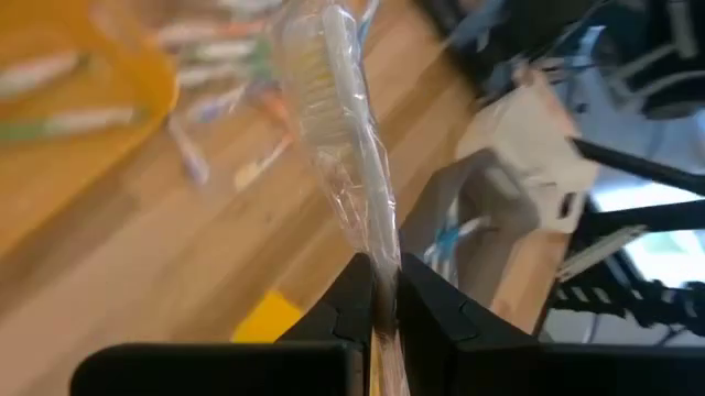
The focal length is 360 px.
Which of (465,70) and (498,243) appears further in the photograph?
(465,70)

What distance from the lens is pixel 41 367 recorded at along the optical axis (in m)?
0.26

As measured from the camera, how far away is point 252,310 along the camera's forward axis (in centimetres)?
33.9

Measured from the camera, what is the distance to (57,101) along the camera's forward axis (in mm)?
279

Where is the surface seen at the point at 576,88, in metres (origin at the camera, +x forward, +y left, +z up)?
(2.242, -1.408, 0.717)

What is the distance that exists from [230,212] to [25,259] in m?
0.15

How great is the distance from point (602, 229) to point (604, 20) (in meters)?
1.73

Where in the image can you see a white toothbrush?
(335,131)

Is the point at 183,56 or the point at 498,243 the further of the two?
the point at 498,243

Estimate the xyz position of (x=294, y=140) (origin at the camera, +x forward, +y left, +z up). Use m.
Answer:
(0.390, 0.066, 0.067)

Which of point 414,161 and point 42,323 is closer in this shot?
point 42,323

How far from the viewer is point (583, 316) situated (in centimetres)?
81.0

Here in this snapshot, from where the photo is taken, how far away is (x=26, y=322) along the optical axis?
25.6 cm

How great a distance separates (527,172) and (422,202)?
0.22m

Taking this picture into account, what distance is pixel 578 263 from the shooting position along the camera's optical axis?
23.73 inches

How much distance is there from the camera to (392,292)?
93 mm

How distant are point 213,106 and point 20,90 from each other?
0.14m

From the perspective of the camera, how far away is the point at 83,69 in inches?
11.54
